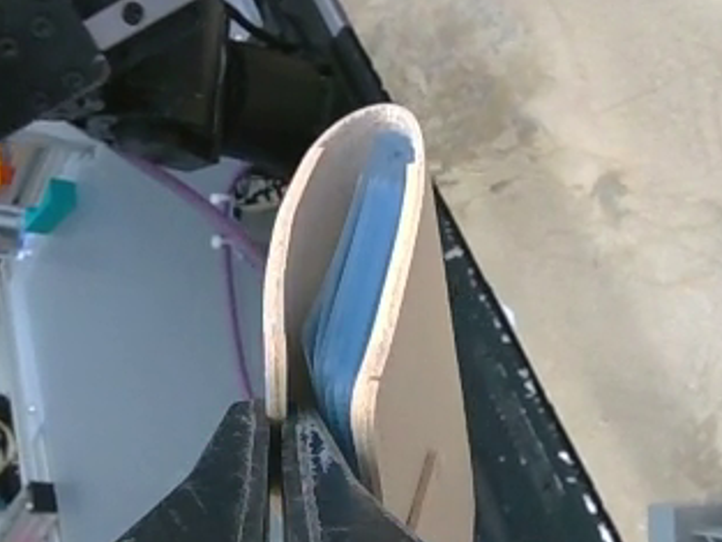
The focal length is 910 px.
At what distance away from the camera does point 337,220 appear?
164 mm

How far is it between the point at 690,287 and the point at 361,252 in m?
0.21

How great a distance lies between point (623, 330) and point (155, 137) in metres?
0.23

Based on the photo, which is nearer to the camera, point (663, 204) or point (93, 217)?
point (663, 204)

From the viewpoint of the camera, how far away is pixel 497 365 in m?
0.40

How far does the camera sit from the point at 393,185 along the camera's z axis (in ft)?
0.54

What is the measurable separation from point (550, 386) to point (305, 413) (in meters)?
0.26

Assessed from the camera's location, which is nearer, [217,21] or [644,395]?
[644,395]

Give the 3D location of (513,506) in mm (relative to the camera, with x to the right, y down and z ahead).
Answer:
(62, 97, 376)

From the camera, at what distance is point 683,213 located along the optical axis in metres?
0.34

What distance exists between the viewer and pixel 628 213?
0.36 meters

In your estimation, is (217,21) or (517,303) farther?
(217,21)

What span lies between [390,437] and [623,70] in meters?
0.27

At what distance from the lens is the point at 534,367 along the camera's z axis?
384 mm

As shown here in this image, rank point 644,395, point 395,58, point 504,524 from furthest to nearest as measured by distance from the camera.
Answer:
point 395,58, point 504,524, point 644,395

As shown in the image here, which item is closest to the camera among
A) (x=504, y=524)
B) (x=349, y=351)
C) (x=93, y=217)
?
(x=349, y=351)

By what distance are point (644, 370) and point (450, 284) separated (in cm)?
10.8

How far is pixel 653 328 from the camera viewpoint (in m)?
0.34

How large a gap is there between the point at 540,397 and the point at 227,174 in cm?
30.1

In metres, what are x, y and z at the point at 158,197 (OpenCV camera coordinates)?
(-0.154, -0.055, 0.679)

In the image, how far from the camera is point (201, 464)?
0.356 feet

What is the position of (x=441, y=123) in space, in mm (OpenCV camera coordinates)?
(38, -71, 447)

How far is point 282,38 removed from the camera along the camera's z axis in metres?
0.55
